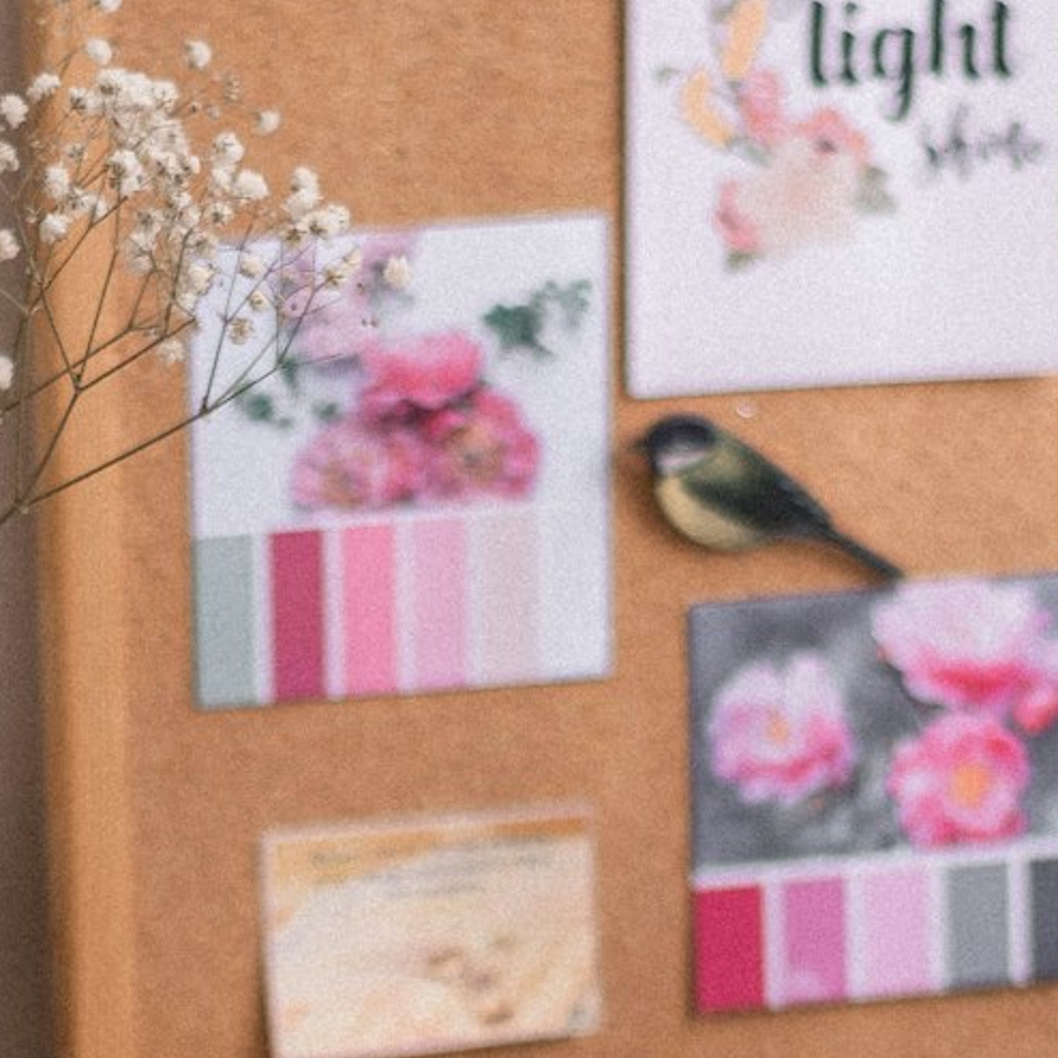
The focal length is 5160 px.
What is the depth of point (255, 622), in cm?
130.0
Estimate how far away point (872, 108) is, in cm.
130.8
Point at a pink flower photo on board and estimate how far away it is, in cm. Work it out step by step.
Pixel: (416, 480)
Opposite edges: (270, 705), (583, 215)
Apparent size = √((583 - 270)² + (705 - 215)²) = 581 px
Real size ≈ 14.7 cm
Distance = focal length × real size / apparent size = 5160 × 14.7 / 581 = 130.6 cm
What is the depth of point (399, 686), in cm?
131.7
